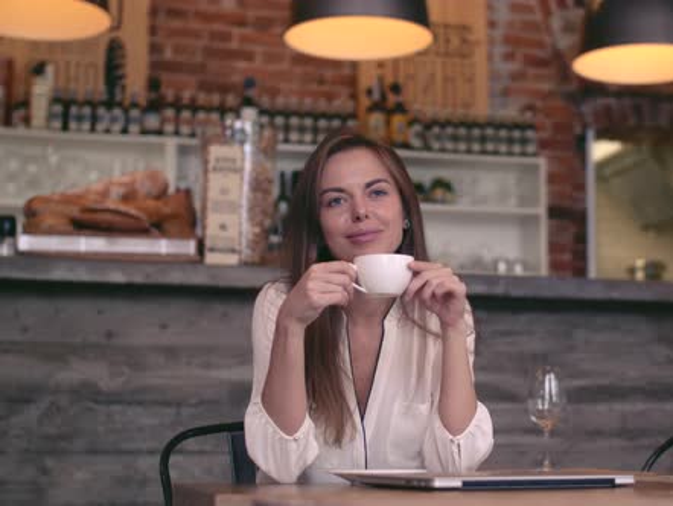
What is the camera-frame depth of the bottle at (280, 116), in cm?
449.2
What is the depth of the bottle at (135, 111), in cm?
426.6
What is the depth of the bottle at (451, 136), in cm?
465.6
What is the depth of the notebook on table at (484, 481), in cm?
104.6
